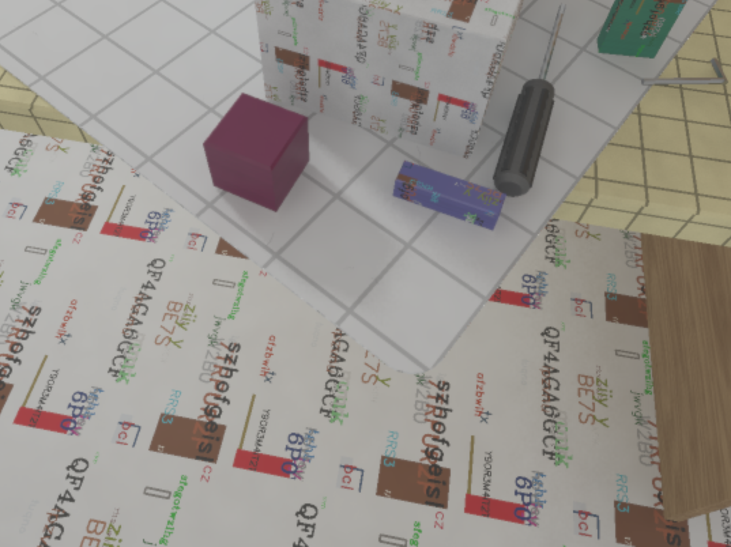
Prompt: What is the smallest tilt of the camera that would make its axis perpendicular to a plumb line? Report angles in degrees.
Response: 62

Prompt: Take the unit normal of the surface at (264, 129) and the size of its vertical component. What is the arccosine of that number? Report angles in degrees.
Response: 0

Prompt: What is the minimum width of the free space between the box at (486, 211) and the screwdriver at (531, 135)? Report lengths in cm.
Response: 0.7

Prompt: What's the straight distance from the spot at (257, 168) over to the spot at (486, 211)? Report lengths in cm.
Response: 11.2

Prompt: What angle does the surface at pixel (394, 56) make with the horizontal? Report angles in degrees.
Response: 90

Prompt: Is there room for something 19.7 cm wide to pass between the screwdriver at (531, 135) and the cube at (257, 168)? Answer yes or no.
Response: No.

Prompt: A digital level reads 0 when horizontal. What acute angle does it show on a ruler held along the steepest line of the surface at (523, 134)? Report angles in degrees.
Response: 8

